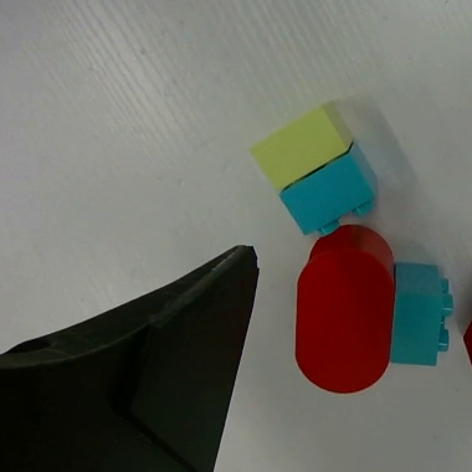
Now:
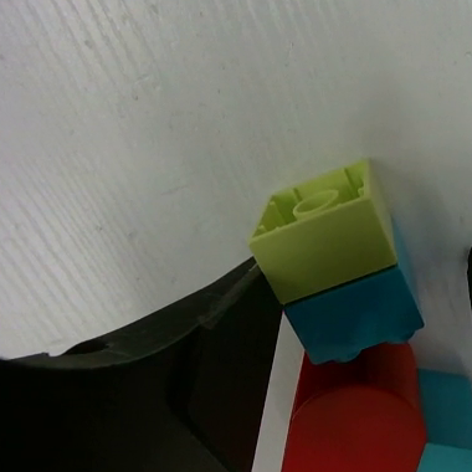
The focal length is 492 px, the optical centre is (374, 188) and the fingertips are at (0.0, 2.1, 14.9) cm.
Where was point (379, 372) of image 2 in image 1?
[355, 240]
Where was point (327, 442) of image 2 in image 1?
[325, 297]
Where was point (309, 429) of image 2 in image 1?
[310, 283]
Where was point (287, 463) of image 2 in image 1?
[298, 314]
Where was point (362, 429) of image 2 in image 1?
[348, 284]
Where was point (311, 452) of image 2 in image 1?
[315, 307]
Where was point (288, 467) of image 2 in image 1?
[299, 318]
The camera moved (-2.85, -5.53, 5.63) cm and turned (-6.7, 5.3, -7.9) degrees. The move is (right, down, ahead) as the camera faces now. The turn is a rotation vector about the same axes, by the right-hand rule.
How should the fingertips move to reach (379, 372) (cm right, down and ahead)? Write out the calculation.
Same point in image 1: (355, 240)
Lens distortion: small
Corrected for the turn = (355, 240) rotated by (6.7, -5.3, 7.9) degrees = (306, 176)
Parallax in y = 176 - 372 = -196 px
Pixels from centre = 176 - 188 = -12 px
Depth = (focal length * move down - pixels from centre * move ahead) / parallax = (492 * (-5.53) - (-12) * 5.63) / (-196) = (-2720.76 - (-67.56)) / (-196) = -2653.2 / (-196) = 13.5 cm
Right of the camera = (x - centre x) * depth / focal length = (379 - 374) * 13.5 / 492 = 0.1 cm
Down from the camera = (y - centre y) * depth / focal length = (372 - 188) * 13.5 / 492 = 5.0 cm
From the fingertips = (right, down, depth) - fingertips = (0.1, 5.0, 13.5) - (0.0, 2.1, 14.9) = (0.1, 2.9, -1.4) cm
Between the fingers? maybe
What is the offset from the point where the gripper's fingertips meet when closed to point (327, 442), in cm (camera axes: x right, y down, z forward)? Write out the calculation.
Same point in image 1: (325, 297)
Lens distortion: small
Corrected for the turn = (325, 297) rotated by (6.7, -5.3, 7.9) degrees = (269, 228)
Parallax in y = 228 - 442 = -214 px
Pixels from centre = 228 - 188 = 40 px
Depth = (focal length * move down - pixels from centre * move ahead) / parallax = (492 * (-5.53) - 40 * 5.63) / (-214) = (-2720.76 - 225.2) / (-214) = -2945.96 / (-214) = 13.8 cm
Right of the camera = (x - centre x) * depth / focal length = (327 - 374) * 13.8 / 492 = -1.3 cm
Down from the camera = (y - centre y) * depth / focal length = (442 - 188) * 13.8 / 492 = 7.1 cm
From the fingertips = (right, down, depth) - fingertips = (-1.3, 7.1, 13.8) - (0.0, 2.1, 14.9) = (-1.3, 5.0, -1.1) cm
Between the fingers? no
